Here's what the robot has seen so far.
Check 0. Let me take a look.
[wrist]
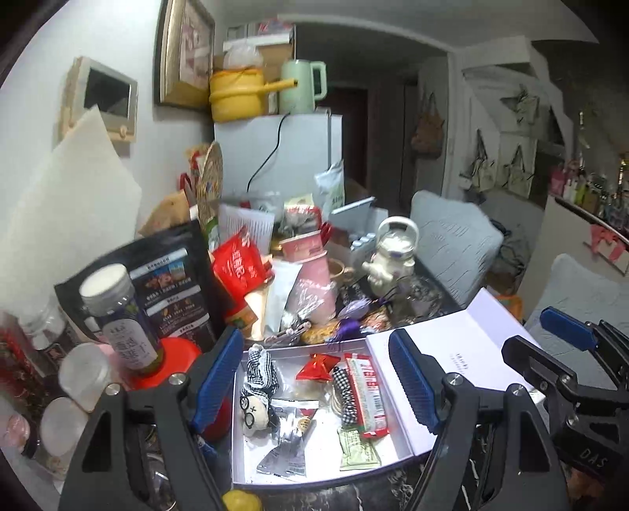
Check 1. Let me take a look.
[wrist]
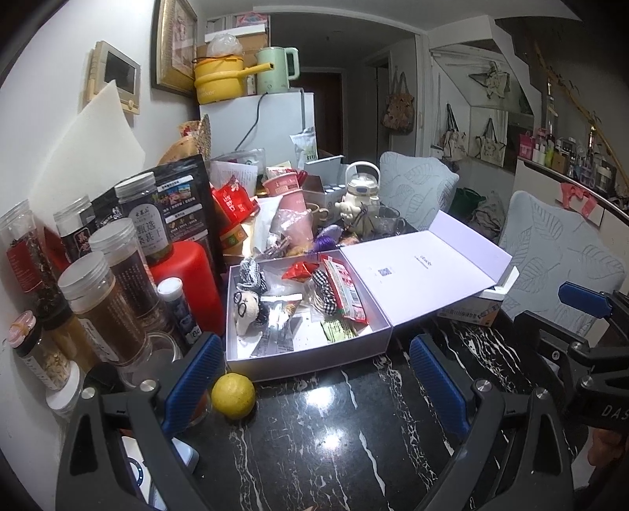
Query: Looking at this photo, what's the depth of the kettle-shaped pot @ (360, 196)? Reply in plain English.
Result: In this image, the depth of the kettle-shaped pot @ (360, 196) is roughly 594 millimetres.
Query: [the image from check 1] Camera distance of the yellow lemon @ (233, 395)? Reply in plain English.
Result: From the look of it, the yellow lemon @ (233, 395) is 238 millimetres from the camera.
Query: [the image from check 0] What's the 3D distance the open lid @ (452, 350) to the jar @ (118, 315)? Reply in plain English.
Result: A string stretched from the open lid @ (452, 350) to the jar @ (118, 315) would measure 457 millimetres.
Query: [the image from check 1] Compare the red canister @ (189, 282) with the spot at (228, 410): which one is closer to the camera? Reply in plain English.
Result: Looking at the red canister @ (189, 282) and the spot at (228, 410), the camera sits closer to the spot at (228, 410).
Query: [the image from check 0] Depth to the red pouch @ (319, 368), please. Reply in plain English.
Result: The red pouch @ (319, 368) is at a depth of 339 millimetres.
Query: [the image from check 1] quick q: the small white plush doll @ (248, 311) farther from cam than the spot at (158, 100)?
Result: No.
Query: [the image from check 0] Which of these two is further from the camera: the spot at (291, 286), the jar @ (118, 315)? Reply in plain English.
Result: Of the spot at (291, 286) and the jar @ (118, 315), the one sitting further away is the spot at (291, 286).
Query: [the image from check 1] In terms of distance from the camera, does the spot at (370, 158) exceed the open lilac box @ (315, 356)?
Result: Yes.
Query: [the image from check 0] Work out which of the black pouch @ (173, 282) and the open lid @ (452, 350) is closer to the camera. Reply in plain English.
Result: The black pouch @ (173, 282) and the open lid @ (452, 350) differ in depth, and the closer of them is the black pouch.
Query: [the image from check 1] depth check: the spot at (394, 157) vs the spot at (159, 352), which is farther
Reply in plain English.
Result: Of the spot at (394, 157) and the spot at (159, 352), the one farther from the camera is the spot at (394, 157).
